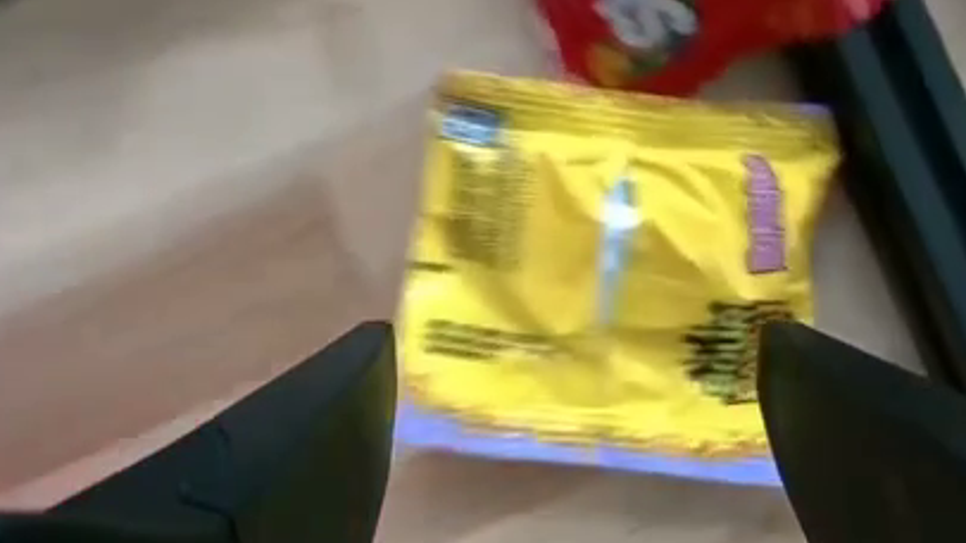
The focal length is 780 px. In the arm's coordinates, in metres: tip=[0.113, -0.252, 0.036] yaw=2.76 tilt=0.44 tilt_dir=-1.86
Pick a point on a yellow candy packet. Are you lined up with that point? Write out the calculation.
Yellow candy packet: at (612, 244)
Where the gripper would land: (578, 331)
Error right in the image ≈ 0.007 m
Error up in the image ≈ 0.017 m
Image right, in the arm's axes = (cos(yaw), sin(yaw)) = (cos(2.76), sin(2.76)) = (-0.928, 0.372)
Image up, in the arm's axes = (-sin(yaw), cos(yaw)) = (-0.372, -0.928)
Move = error right × image right + error up × image up = 0.007 × (-0.928, 0.372) + 0.017 × (-0.372, -0.928) = (-0.013, -0.013) m
New position = tip + move = (0.113, -0.252) + (-0.013, -0.013) = (0.100, -0.265) m
Length of the move = √((-0.013)² + (-0.013)²) = 0.018 m
Lined up (within 0.02 m)? 0.018 < 0.02, so yes
